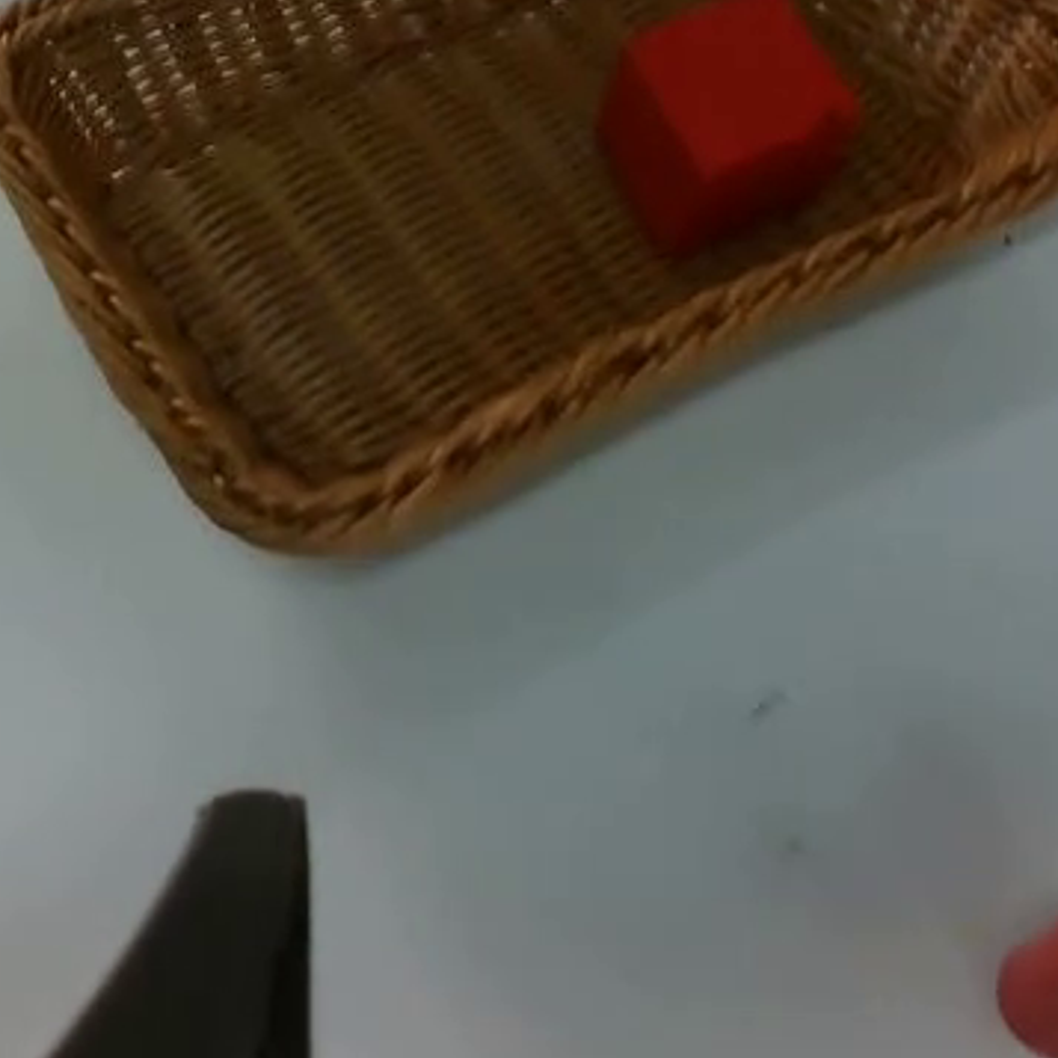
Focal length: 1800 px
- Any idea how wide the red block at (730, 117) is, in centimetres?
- About 6.9 centimetres across.
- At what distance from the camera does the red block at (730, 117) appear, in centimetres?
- 49.7 centimetres or so.
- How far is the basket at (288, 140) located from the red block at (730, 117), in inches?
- Roughly 5.4 inches in a straight line.
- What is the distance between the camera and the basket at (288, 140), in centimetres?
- Approximately 55.9 centimetres.
